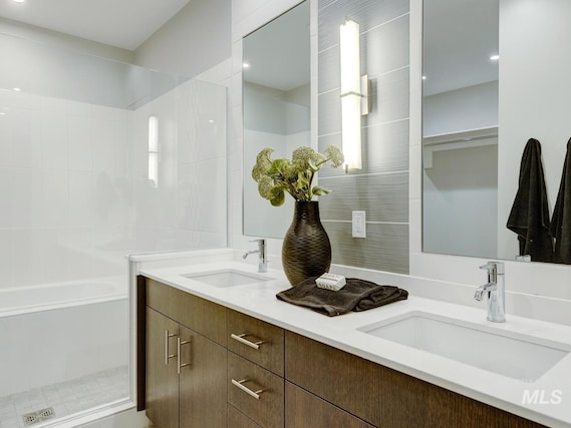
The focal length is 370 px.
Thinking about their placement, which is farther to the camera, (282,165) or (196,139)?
(196,139)

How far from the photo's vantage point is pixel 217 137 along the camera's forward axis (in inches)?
94.3

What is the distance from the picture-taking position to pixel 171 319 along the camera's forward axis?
5.50 feet

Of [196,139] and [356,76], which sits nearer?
[356,76]

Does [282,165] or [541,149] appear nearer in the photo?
[541,149]

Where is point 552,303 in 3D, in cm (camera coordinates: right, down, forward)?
(76, 25, 109)

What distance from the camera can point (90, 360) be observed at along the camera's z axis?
6.74 ft

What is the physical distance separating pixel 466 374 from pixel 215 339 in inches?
35.4

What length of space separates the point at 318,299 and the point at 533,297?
2.08ft

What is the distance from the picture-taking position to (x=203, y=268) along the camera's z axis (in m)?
2.01

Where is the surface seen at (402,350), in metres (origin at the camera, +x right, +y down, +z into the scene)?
(0.26, 0.30, 0.84)

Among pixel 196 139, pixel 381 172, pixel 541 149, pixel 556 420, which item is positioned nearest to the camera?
pixel 556 420

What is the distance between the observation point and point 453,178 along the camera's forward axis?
1321 millimetres

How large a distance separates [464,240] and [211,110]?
5.58 ft

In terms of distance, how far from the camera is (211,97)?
2366 millimetres

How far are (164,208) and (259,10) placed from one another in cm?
127

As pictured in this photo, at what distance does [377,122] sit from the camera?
1.53 metres

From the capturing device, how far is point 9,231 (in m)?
1.80

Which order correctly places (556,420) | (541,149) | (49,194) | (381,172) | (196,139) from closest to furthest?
1. (556,420)
2. (541,149)
3. (381,172)
4. (49,194)
5. (196,139)

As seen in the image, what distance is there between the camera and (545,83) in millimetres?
1127

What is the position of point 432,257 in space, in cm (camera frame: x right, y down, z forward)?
(52, 15, 136)

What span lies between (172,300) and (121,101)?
1.26 m

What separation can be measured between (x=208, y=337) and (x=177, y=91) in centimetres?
159
